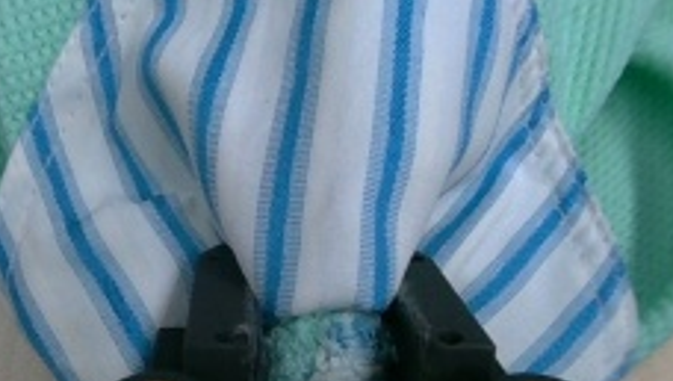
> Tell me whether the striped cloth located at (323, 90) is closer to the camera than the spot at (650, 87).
Yes.
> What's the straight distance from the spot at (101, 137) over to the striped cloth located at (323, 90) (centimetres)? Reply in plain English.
Straight-line distance, the spot at (101, 137) to the striped cloth located at (323, 90): 3.6 cm.
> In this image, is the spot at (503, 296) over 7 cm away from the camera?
Yes.
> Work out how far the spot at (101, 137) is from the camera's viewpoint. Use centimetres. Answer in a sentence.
The camera sees the spot at (101, 137) at a depth of 9.5 cm.
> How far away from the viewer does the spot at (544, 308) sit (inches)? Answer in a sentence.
Relative to the camera, the spot at (544, 308) sits at a depth of 3.9 in.
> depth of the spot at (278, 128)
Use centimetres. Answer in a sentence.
In camera coordinates, the spot at (278, 128) has a depth of 8.5 cm.
